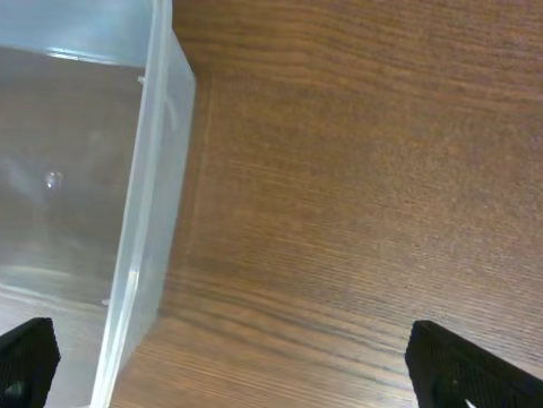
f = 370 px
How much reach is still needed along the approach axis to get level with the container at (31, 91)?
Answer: Roughly 181 mm.
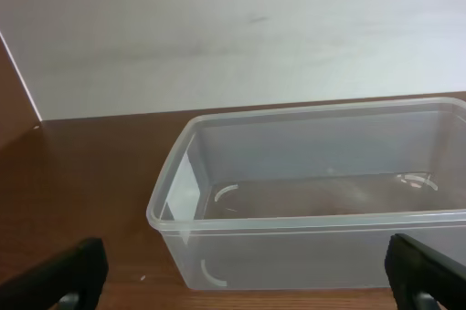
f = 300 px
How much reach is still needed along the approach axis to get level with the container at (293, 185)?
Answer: Roughly 261 mm.
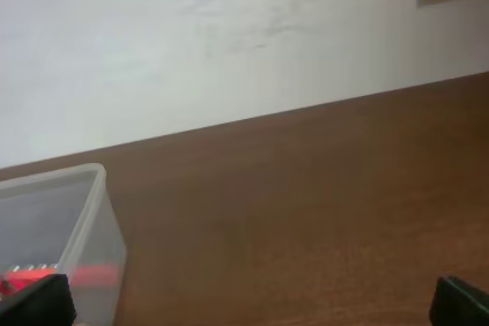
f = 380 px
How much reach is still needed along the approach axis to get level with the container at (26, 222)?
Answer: Roughly 222 mm.
